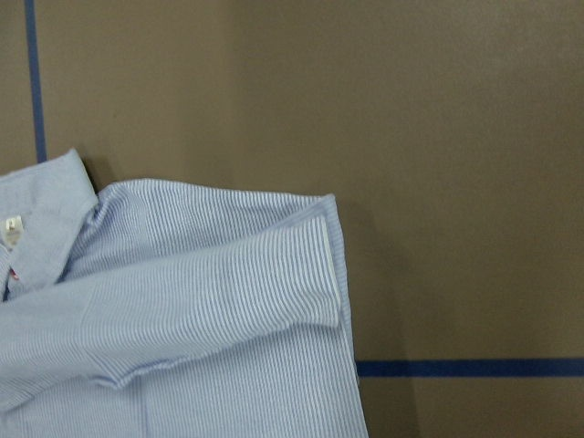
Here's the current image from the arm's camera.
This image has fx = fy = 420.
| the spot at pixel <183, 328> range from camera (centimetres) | 24.1 |
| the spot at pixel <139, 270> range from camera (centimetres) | 26.8 |
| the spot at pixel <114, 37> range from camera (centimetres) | 30.6 |
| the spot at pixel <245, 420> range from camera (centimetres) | 26.2 |
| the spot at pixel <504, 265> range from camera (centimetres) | 22.3 |
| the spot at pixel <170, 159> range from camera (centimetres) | 29.0 |
